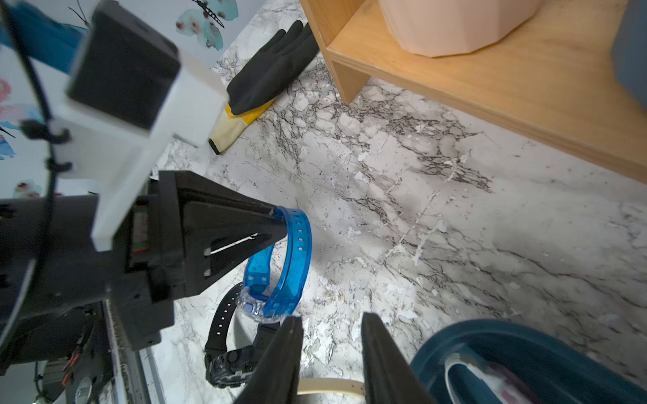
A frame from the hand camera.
From the fingertips, the distance to the translucent blue watch strap comes to 61 mm.
